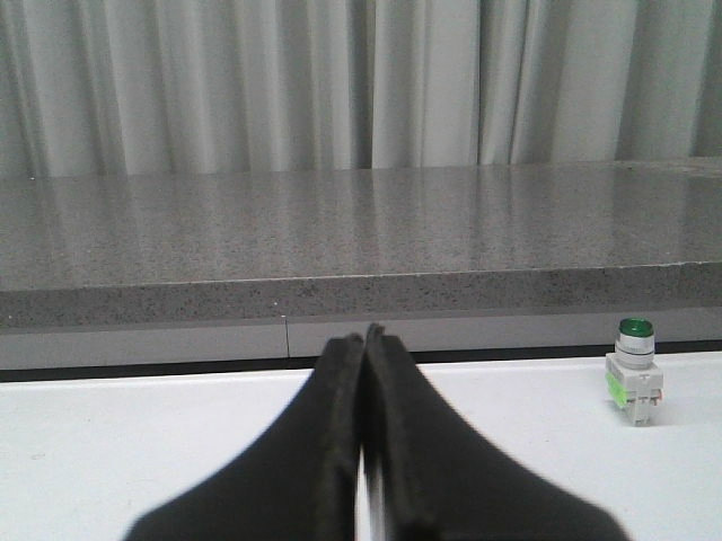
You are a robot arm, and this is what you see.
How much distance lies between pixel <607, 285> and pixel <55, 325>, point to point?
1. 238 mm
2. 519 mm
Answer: 2
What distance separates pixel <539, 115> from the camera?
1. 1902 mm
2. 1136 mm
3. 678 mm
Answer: 2
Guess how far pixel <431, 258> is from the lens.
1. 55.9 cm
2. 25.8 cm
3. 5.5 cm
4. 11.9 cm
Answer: 1
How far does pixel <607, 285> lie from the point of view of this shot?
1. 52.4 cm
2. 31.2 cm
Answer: 1
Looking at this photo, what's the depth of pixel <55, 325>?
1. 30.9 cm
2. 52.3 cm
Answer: 2
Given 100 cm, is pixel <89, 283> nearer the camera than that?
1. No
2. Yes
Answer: 2
